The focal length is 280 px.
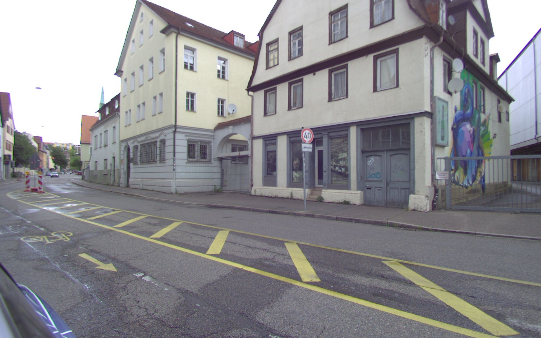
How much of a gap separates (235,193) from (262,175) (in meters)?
3.63

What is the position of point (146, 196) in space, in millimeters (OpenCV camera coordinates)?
(-7797, 1773, 18242)

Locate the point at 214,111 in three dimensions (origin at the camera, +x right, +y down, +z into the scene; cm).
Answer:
(-385, -411, 2103)

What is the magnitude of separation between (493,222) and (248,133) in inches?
521

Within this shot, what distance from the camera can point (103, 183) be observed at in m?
32.9

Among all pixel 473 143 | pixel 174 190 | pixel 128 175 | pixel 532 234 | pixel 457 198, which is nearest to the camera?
pixel 532 234

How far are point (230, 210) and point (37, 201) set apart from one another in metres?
10.8

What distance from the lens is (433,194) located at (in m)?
10.5

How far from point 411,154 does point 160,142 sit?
53.6 ft

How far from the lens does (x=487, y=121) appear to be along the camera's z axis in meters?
16.3

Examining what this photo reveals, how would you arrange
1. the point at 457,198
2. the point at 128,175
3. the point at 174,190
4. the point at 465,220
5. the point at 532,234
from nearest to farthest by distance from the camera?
1. the point at 532,234
2. the point at 465,220
3. the point at 457,198
4. the point at 174,190
5. the point at 128,175

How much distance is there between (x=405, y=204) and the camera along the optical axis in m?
11.2

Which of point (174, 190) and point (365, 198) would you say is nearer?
point (365, 198)

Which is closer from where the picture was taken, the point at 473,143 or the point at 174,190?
the point at 473,143

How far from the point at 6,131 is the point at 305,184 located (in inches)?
2108

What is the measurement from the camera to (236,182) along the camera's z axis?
22.4 metres

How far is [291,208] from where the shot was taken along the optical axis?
11.9m

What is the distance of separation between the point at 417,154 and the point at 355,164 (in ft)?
8.50

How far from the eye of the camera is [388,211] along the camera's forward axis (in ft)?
34.6

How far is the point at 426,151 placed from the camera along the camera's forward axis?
1048 centimetres

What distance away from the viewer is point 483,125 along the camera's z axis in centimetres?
1577

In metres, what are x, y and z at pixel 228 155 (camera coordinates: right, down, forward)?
(-2.69, -0.89, 19.80)

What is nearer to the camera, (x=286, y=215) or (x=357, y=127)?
(x=286, y=215)
